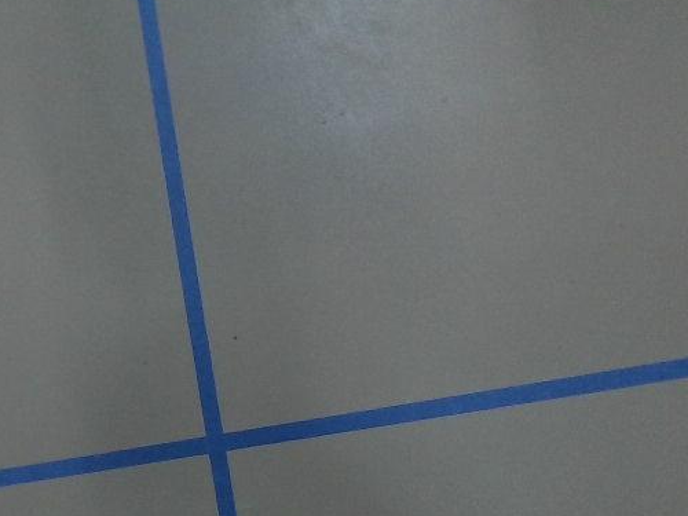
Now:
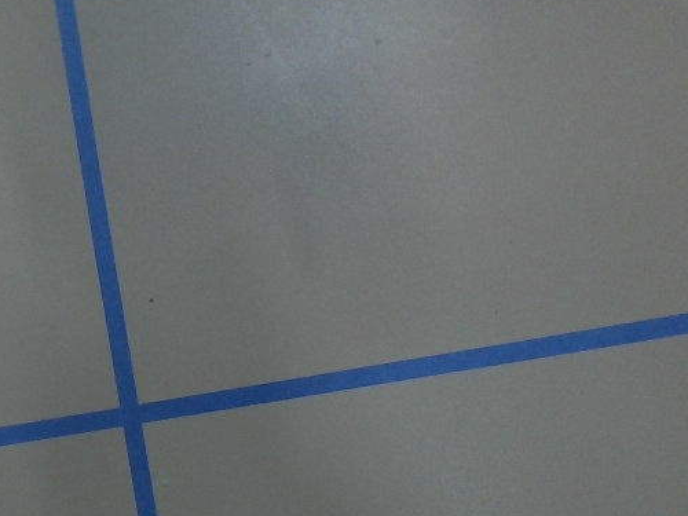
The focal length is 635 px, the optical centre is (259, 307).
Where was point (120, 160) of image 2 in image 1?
[207, 210]
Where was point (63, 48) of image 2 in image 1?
[155, 110]
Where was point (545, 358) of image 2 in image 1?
[606, 392]
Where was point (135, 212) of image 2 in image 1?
[220, 257]
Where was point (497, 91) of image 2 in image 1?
[556, 144]
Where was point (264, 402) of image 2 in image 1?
[341, 432]
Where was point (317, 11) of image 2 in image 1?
[387, 74]
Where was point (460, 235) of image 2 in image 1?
[523, 277]
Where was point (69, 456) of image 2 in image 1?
[160, 481]
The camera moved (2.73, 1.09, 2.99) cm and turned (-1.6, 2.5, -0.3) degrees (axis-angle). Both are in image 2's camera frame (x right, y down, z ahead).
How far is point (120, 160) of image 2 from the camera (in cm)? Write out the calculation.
In image 1: (207, 210)
Lens distortion: small
Corrected for the turn = (207, 210) rotated by (1.6, -2.5, 0.3) degrees = (179, 191)
Disparity in x = 179 - 120 = 59 px
Pixels from centre = 179 - 259 = -80 px
Depth = (focal length * move right - pixels from centre * move ahead) / disparity = (635 * 2.73 - (-80) * 2.99) / 59 = (1733.55 - (-239.2)) / 59 = 1972.75 / 59 = 33.4 cm
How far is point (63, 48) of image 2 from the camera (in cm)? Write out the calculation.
In image 1: (155, 110)
Lens distortion: small
Corrected for the turn = (155, 110) rotated by (1.6, -2.5, 0.3) degrees = (126, 88)
Disparity in x = 126 - 63 = 63 px
Pixels from centre = 126 - 259 = -133 px
Depth = (focal length * move right - pixels from centre * move ahead) / disparity = (635 * 2.73 - (-133) * 2.99) / 63 = (1733.55 - (-397.67)) / 63 = 2131.22 / 63 = 33.8 cm
